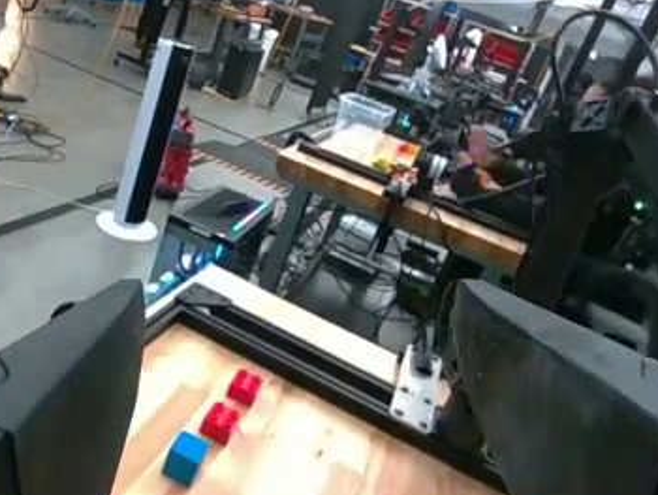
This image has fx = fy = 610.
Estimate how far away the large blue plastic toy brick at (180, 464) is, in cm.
53.4
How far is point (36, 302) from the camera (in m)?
2.314
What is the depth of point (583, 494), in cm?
7.2
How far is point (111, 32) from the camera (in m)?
5.671
